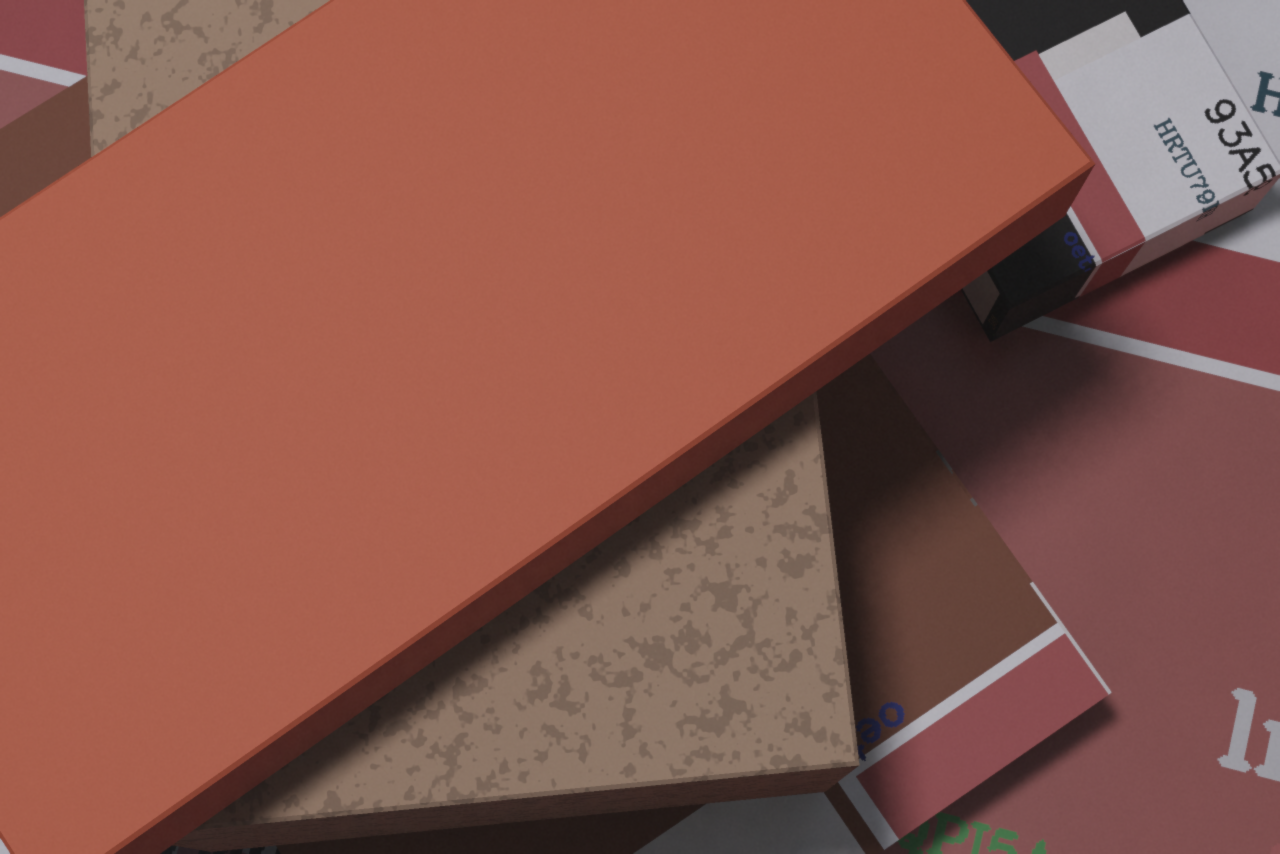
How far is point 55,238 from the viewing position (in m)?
0.395

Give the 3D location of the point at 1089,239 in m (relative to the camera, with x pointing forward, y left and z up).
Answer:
(0.508, -0.100, 0.042)

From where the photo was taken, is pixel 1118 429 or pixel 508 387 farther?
pixel 1118 429

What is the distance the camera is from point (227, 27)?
436 mm

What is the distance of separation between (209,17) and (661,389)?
12.2cm

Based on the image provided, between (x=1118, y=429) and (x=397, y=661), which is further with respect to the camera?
(x=1118, y=429)

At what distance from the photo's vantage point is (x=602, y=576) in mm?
414

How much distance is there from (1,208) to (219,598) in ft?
0.569

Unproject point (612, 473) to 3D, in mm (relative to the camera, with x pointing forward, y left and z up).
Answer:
(386, 5, -8)

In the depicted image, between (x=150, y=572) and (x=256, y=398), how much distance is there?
1.34 inches

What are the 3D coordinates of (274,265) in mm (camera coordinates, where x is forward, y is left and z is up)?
(394, 63, 28)

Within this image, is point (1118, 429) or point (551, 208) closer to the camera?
point (551, 208)

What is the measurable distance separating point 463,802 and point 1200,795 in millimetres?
190

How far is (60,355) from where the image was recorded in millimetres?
390

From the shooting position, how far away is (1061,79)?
51.6 centimetres

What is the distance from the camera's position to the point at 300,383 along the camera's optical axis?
38.9cm

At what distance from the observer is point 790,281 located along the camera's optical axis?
0.393 metres

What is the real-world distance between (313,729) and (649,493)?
0.232 feet

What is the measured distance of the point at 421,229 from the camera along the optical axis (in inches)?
15.55

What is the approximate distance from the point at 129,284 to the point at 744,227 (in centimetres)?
10.6

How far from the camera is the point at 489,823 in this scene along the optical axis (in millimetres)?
482
